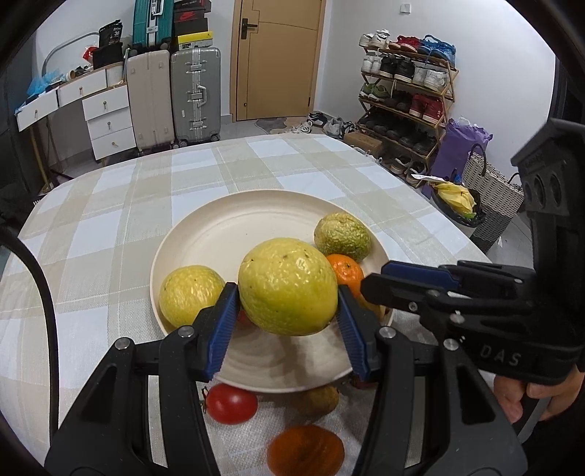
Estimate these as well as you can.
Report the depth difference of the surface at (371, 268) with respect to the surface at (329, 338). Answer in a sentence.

Along the viewing axis, the surface at (371, 268) lies beyond the surface at (329, 338) by 4.3 centimetres.

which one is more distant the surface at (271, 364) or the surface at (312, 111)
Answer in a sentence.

Of the surface at (271, 364) and the surface at (312, 111), the more distant from the viewpoint is the surface at (312, 111).

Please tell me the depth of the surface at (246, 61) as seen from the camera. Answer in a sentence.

Along the camera's viewing axis, the surface at (246, 61) is 163.4 centimetres out.

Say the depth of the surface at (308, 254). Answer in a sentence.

The camera is separated from the surface at (308, 254) by 10.7 centimetres.

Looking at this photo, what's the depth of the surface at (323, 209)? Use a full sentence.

The distance from the camera to the surface at (323, 209) comes out to 23.6 centimetres.

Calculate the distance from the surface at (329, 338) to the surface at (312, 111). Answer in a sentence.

From the surface at (329, 338) to the surface at (312, 111) it is 264.1 centimetres.

